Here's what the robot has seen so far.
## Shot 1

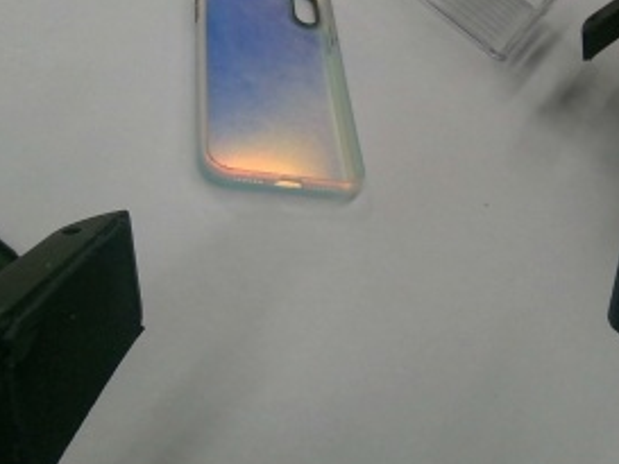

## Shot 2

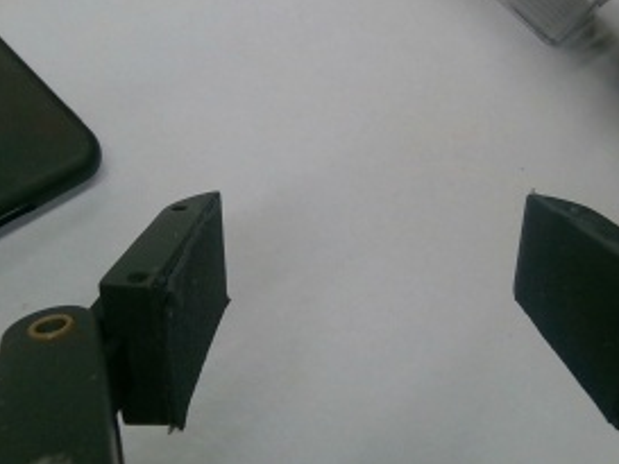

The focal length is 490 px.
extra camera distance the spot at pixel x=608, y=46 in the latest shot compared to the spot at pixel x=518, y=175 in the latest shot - 4.0 in
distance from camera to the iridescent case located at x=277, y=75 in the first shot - 9.7 in
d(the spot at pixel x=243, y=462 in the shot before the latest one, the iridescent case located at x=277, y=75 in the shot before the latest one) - 6.9 in
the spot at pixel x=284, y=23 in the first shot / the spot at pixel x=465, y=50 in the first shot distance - 4.9 in
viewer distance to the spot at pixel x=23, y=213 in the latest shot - 6.3 in
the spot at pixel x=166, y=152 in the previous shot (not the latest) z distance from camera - 8.0 in
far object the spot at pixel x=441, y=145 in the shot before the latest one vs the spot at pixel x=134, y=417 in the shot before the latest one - the spot at pixel x=441, y=145 in the shot before the latest one
